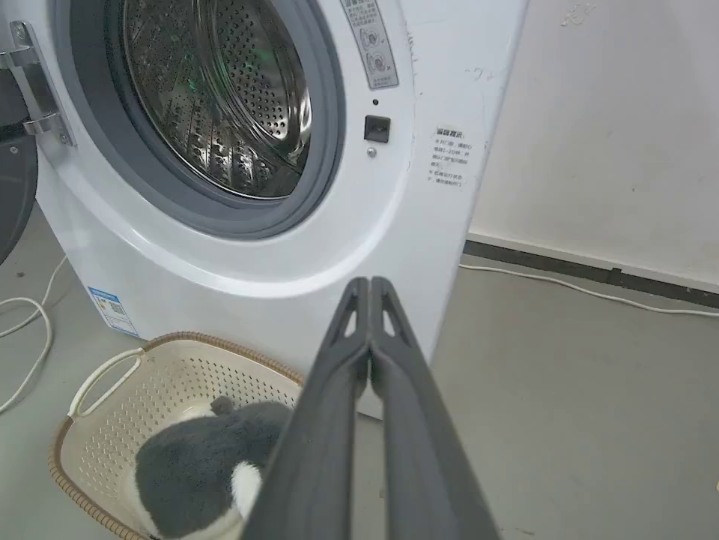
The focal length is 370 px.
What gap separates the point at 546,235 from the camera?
0.870 metres

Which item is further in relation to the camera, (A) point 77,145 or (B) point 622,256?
(B) point 622,256

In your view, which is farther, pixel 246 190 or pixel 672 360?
pixel 672 360

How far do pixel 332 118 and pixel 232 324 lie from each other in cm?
35.2

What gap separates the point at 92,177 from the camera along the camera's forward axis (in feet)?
1.602

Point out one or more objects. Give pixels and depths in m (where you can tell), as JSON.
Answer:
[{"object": "toy", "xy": [198, 466], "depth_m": 0.439}, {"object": "white cable", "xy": [8, 326]}]

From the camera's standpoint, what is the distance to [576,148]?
0.745m

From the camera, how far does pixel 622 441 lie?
0.597 meters

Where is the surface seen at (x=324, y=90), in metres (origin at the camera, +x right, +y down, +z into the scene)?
(-0.030, -0.157, 0.315)

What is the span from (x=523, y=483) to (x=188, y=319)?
58.2cm

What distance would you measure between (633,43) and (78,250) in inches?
39.69

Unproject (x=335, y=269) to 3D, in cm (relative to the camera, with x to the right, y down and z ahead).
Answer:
(-2.8, -0.1, 42.8)

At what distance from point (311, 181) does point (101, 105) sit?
290 millimetres

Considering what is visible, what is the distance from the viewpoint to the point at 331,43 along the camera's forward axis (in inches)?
11.70

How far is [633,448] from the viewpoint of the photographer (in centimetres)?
58.8

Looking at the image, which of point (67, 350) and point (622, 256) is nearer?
point (67, 350)

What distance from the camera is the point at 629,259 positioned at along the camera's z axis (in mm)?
833

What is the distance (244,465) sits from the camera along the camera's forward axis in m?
0.458
